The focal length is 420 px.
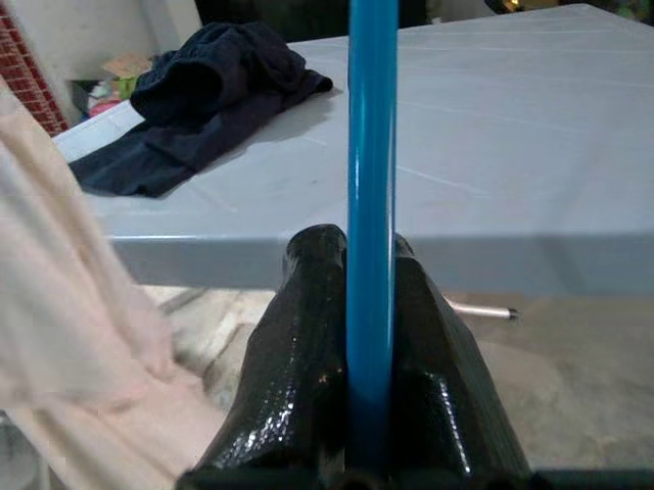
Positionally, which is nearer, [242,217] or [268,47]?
[242,217]

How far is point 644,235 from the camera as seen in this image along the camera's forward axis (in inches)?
7.91

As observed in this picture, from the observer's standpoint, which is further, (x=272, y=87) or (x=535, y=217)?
(x=272, y=87)

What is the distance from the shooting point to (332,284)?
6.9 cm

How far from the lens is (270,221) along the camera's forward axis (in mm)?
275

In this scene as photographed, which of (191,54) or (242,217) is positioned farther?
(191,54)

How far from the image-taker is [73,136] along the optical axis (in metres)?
0.596

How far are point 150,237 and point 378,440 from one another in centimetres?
24.9

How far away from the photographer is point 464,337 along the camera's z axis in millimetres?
64

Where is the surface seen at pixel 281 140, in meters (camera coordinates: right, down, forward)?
(-0.044, -0.095, 0.395)

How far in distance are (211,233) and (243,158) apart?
12.1 cm

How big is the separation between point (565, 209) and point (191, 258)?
0.742ft

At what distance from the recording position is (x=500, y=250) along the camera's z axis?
0.735 ft

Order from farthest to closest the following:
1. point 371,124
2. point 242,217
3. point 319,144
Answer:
point 319,144 → point 242,217 → point 371,124

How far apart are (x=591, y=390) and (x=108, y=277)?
104.4 cm

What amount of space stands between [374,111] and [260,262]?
20.6 cm

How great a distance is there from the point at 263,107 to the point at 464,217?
0.885 ft

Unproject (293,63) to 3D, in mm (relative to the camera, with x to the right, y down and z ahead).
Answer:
(-38, -203, 474)

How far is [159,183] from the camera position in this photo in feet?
1.121

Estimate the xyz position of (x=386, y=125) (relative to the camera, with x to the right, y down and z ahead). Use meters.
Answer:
(0.009, -0.018, 0.063)

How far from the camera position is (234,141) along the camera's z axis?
39.4 centimetres

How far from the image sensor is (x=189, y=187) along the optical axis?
0.342 meters

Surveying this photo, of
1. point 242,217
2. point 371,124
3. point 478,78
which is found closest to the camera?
point 371,124
